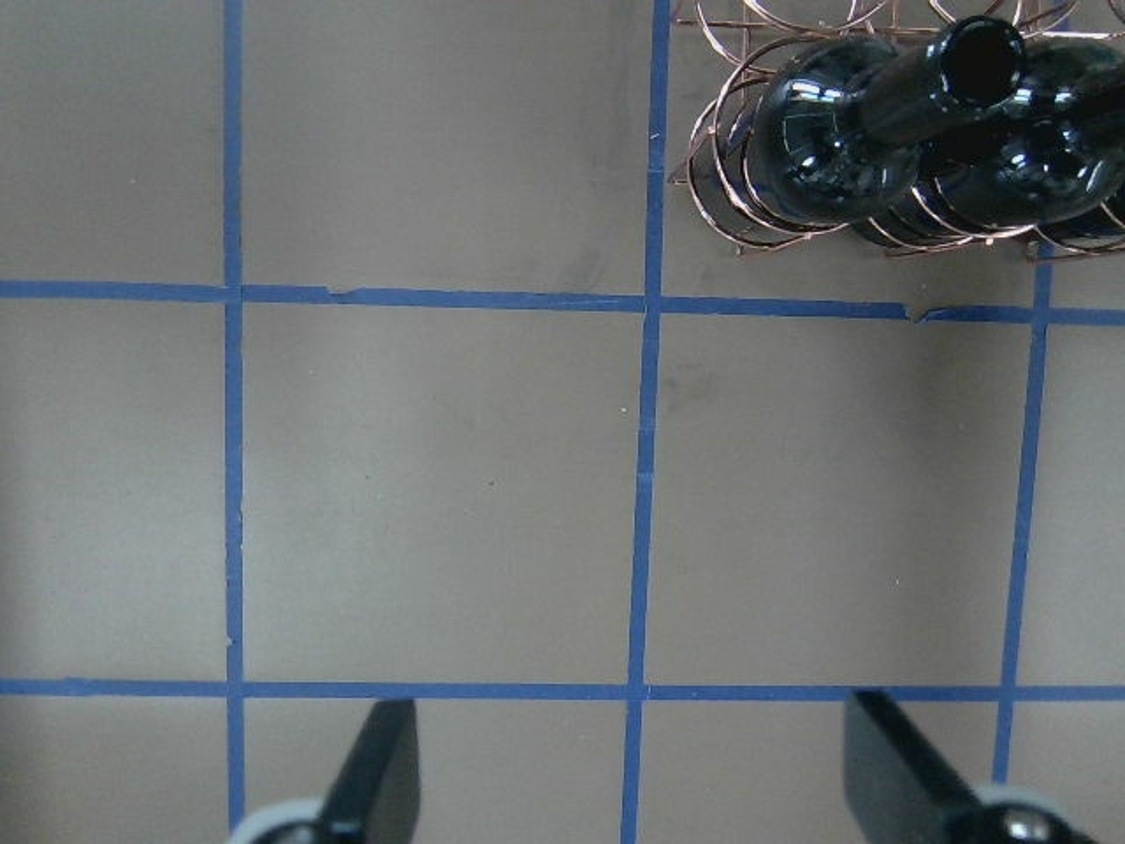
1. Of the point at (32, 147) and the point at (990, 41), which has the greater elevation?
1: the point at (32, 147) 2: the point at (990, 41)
2
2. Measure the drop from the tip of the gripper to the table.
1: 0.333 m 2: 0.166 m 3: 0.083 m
1
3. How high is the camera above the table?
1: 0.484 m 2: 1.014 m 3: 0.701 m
1
